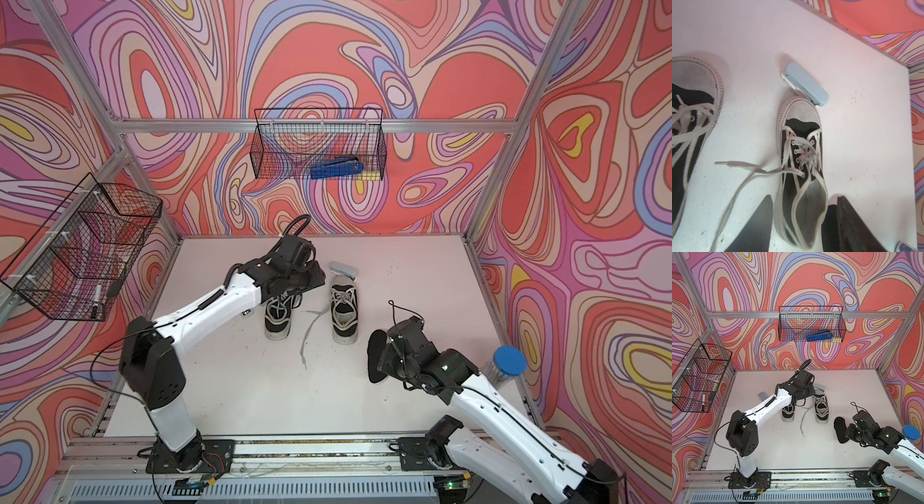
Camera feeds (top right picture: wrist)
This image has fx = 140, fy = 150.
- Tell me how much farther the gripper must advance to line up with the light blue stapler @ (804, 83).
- Close to 21.3 cm.
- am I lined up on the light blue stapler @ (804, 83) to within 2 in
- yes
